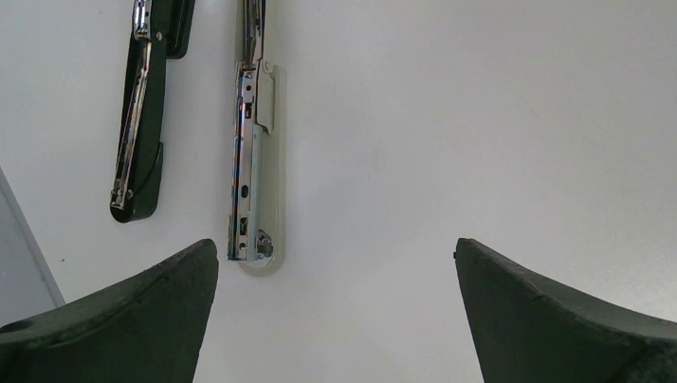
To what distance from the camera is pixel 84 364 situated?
0.234 ft

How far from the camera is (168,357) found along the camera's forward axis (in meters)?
0.105

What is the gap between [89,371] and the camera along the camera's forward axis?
0.073 metres

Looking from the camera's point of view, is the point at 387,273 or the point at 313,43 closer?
the point at 387,273

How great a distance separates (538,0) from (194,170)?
26.7 centimetres

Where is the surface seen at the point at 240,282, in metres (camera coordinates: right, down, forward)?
(-0.074, 0.068, 0.307)

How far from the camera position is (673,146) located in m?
0.227

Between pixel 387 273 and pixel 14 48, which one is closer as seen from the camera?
pixel 387 273

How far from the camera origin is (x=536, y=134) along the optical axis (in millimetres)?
249

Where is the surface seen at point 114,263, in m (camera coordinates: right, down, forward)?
(-0.190, 0.061, 0.345)

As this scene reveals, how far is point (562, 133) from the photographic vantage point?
244mm

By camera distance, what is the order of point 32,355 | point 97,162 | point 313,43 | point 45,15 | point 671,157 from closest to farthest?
point 32,355 < point 671,157 < point 313,43 < point 97,162 < point 45,15

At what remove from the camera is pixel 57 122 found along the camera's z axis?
372 mm

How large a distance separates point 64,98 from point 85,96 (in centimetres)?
2.7

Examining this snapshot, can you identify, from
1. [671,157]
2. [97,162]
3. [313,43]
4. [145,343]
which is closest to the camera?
[145,343]

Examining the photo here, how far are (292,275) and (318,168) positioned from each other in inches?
3.11

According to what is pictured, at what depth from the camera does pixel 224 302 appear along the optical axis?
1.017ft

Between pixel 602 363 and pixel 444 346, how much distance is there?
0.676ft

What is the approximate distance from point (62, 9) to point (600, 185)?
45.9 cm

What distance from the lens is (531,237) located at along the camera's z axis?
0.247m

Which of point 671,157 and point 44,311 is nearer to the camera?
point 671,157

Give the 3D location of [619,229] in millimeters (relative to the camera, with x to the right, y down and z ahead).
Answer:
(163, 22, 233)

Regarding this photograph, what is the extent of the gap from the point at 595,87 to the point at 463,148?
3.27 inches
